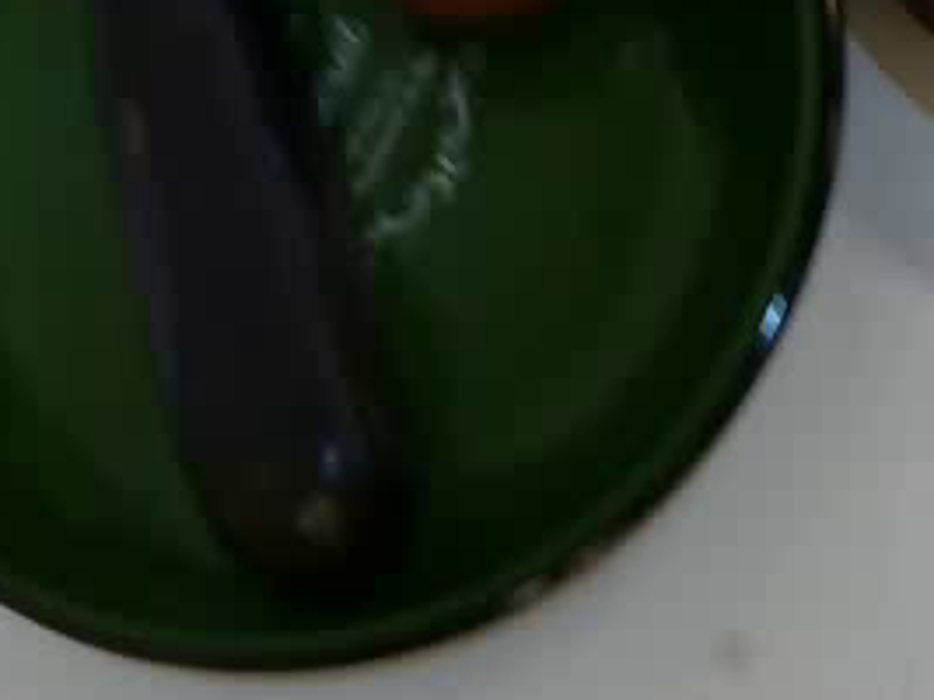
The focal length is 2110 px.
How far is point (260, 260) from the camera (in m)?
0.392
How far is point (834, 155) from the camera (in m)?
0.392
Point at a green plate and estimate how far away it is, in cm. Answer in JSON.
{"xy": [589, 187], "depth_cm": 42.4}
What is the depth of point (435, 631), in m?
0.392
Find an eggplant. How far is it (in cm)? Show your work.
Location: (239, 211)
Edge pixels: (115, 156), (312, 108)
Span in pixels = √((312 − 115)² + (156 − 108)²) = 203 px
Real span ≈ 4.1 cm
Distance from the camera = focal length × real span ÷ span in pixels = 2110 × 4.1 ÷ 203 = 42.6 cm
